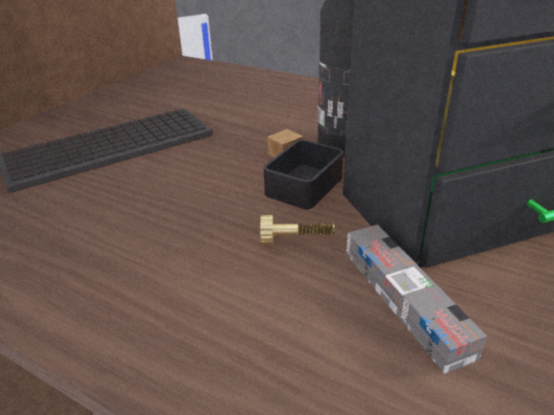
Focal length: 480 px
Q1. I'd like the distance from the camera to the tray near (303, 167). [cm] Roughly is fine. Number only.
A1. 80

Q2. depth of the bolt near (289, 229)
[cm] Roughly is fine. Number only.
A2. 62

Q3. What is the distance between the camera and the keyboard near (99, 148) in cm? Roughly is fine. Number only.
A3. 85

